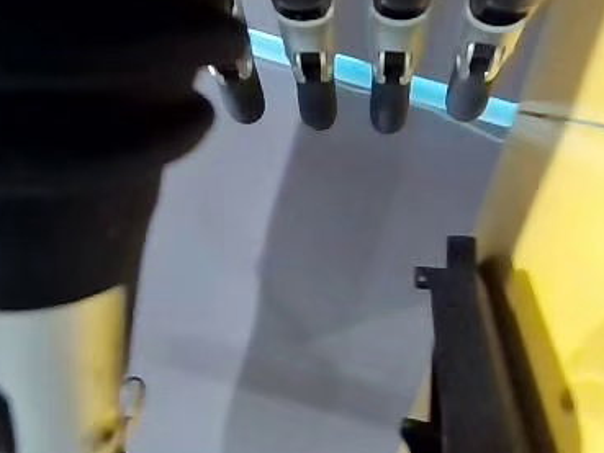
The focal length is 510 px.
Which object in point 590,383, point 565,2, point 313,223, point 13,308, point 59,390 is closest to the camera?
point 13,308

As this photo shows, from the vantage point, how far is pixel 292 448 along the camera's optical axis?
102.7 centimetres

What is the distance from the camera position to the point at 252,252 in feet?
3.092

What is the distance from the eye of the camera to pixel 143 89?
0.071 metres

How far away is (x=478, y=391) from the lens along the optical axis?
275mm

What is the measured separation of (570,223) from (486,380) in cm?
10.2

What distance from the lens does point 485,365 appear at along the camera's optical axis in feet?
0.946

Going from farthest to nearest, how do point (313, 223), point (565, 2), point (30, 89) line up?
1. point (313, 223)
2. point (565, 2)
3. point (30, 89)

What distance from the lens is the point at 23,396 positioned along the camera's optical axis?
0.446 ft

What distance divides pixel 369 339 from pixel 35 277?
889mm

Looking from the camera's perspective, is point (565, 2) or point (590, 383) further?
point (565, 2)

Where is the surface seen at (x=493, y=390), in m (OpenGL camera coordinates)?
(0.104, -0.089, -0.273)

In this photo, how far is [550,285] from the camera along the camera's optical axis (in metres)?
0.295

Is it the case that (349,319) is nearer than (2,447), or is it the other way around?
(2,447)

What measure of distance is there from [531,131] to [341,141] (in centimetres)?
42.0

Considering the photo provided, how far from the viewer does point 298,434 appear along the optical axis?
39.94 inches

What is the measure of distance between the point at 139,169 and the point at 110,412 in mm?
112

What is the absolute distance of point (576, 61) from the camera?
379 mm

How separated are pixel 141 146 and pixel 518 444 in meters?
0.239

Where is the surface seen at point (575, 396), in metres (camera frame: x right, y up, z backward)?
(0.124, -0.077, -0.227)

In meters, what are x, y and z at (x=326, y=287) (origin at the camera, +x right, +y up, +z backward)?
(0.045, -0.109, -0.925)

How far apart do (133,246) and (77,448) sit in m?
0.104

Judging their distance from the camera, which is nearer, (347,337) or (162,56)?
(162,56)
